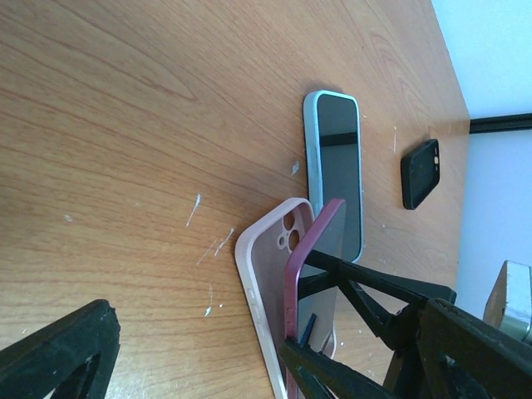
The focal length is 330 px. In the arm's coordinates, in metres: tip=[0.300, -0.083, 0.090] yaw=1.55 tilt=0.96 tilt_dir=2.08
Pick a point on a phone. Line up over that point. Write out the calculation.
Phone: at (331, 120)
Where the gripper would land: (126, 276)
Gap right in the picture ≈ 0.163 m
Gap up in the picture ≈ 0.097 m
Picture right, in the arm's axes = (cos(yaw), sin(yaw)) = (cos(1.55), sin(1.55)) = (0.021, 1.000)
Picture up, in the arm's axes = (-sin(yaw), cos(yaw)) = (-1.000, 0.021)
Move = gap right · picture right + gap up · picture up = 0.163 · (0.021, 1.000) + 0.097 · (-1.000, 0.021) = (-0.094, 0.165) m
Target = tip + move = (0.300, -0.083) + (-0.094, 0.165) = (0.206, 0.082) m
Distance to move = √((-0.094)² + 0.165²) = 0.190 m
Lined up already (within 0.02 m)? 0.190 ≥ 0.02, so no
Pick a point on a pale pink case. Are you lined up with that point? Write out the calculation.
Pale pink case: at (263, 251)
Where the gripper would land: (126, 276)
Gap right in the picture ≈ 0.086 m
Gap up in the picture ≈ 0.002 m
Picture right, in the arm's axes = (cos(yaw), sin(yaw)) = (cos(1.55), sin(1.55)) = (0.021, 1.000)
Picture up, in the arm's axes = (-sin(yaw), cos(yaw)) = (-1.000, 0.021)
Move = gap right · picture right + gap up · picture up = 0.086 · (0.021, 1.000) + 0.002 · (-1.000, 0.021) = (0.000, 0.086) m
Target = tip + move = (0.300, -0.083) + (0.000, 0.086) = (0.300, 0.003) m
Distance to move = √(0.000² + 0.086²) = 0.086 m
Lined up (within 0.02 m)? 0.086 ≥ 0.02, so no
